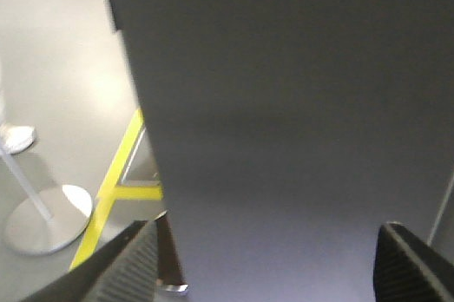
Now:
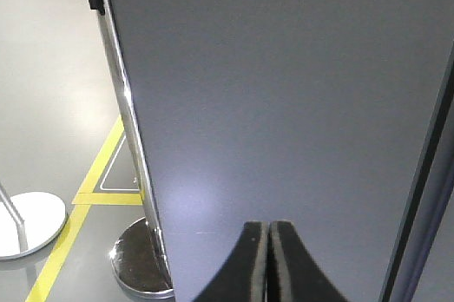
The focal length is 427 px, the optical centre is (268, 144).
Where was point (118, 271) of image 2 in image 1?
hidden
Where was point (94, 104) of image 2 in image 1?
[113, 94]
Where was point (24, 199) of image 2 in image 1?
[52, 192]
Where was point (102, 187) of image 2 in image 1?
[125, 180]
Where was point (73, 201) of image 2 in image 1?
[97, 195]
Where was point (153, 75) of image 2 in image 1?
[175, 132]
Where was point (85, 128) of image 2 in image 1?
[106, 119]
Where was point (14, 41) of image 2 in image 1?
[33, 26]
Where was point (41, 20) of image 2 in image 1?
[58, 3]
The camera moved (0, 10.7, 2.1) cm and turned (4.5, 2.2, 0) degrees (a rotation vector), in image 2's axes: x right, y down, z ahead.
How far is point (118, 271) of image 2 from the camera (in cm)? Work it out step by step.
In image 1: hidden, so can't triangulate
Estimated depth: about 124.8 cm
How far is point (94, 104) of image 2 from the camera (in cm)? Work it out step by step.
In image 1: (113, 94)
Lens distortion: small
Corrected for the turn = (113, 94) rotated by (-4.5, -2.2, 0) degrees = (95, 127)
Parallax in y = 127 - 104 = 23 px
Pixels from centre = 127 - 144 = -17 px
Depth = (focal length * move down - pixels from centre * move ahead) / parallax = (427 * 10.7 - (-17) * 2.1) / 23 = (4568.9 - (-35.7)) / 23 = 4604.6 / 23 = 200.2 cm
